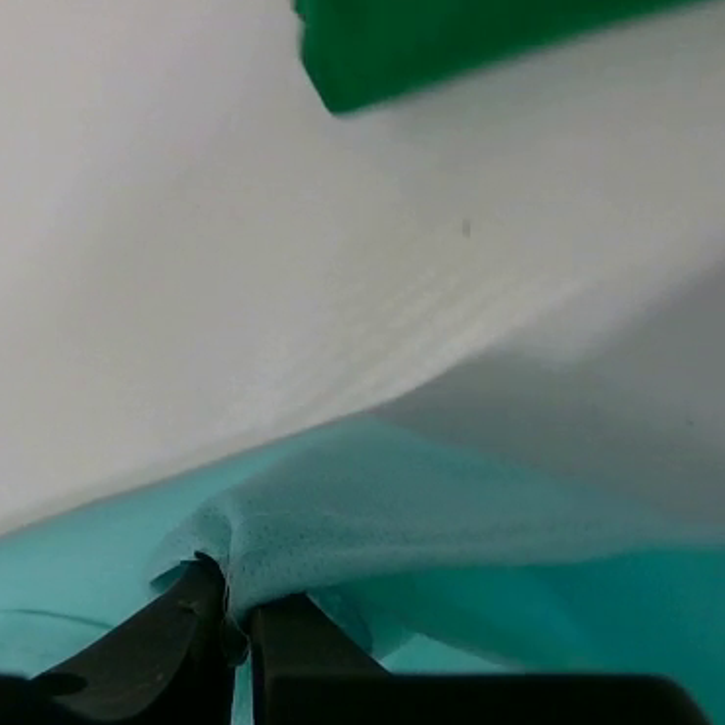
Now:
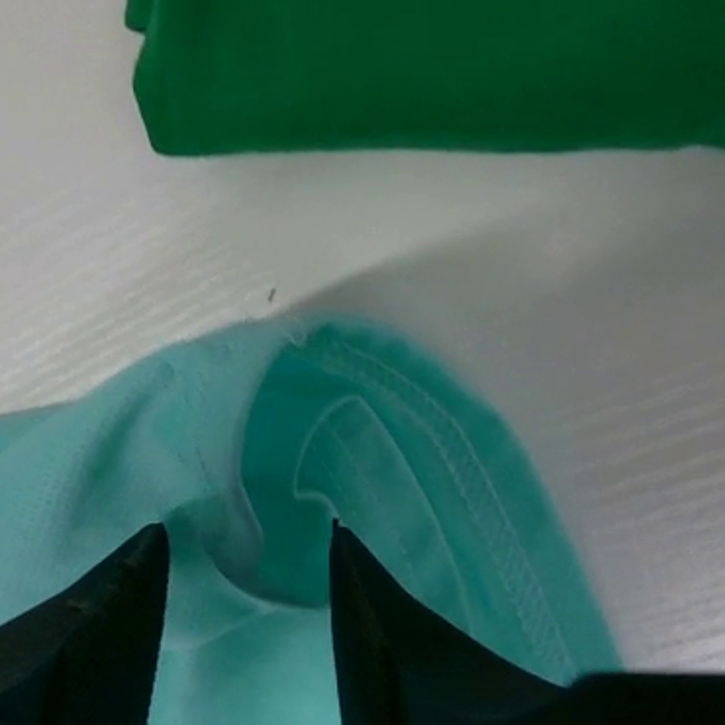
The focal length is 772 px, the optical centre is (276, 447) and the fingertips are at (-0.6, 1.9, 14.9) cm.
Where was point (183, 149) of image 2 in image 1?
[350, 106]
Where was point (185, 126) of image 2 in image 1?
[351, 83]
